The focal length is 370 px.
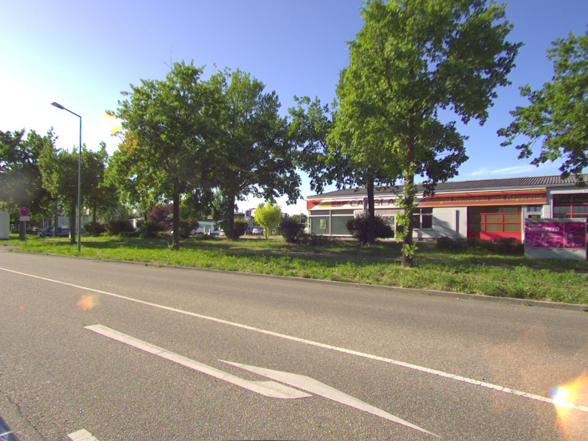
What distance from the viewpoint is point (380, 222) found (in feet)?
73.7

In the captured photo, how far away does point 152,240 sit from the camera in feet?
118

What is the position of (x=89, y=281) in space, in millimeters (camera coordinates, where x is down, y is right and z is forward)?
(1772, -6112, 10539)

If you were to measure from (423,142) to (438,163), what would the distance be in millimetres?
9066

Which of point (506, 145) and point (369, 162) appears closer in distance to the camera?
point (369, 162)

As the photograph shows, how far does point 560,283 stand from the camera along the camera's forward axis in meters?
9.40

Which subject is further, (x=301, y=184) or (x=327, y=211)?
(x=327, y=211)

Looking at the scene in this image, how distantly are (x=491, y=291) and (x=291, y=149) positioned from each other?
21.2 metres

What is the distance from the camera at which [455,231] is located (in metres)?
29.8

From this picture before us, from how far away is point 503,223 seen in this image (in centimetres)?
2823

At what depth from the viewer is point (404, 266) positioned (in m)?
12.0

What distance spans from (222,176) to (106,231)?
1375 inches

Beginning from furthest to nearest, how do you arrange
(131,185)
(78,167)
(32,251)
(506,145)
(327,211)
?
(327,211), (78,167), (32,251), (131,185), (506,145)

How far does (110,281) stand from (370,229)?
15.0 m

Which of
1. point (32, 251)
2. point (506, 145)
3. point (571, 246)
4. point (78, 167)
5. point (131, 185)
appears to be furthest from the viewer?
point (78, 167)

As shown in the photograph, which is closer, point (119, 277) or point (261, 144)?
point (119, 277)

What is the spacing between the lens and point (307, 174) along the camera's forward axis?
2298 centimetres

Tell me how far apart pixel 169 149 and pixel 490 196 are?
2357 centimetres

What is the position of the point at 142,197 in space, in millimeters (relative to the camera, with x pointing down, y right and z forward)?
(-1244, -8381, 19735)

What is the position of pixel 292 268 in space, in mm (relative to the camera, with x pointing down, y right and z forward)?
(1684, -65, 13281)

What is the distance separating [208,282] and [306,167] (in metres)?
11.2

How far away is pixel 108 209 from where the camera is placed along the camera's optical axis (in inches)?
1645

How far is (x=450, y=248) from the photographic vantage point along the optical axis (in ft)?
64.7
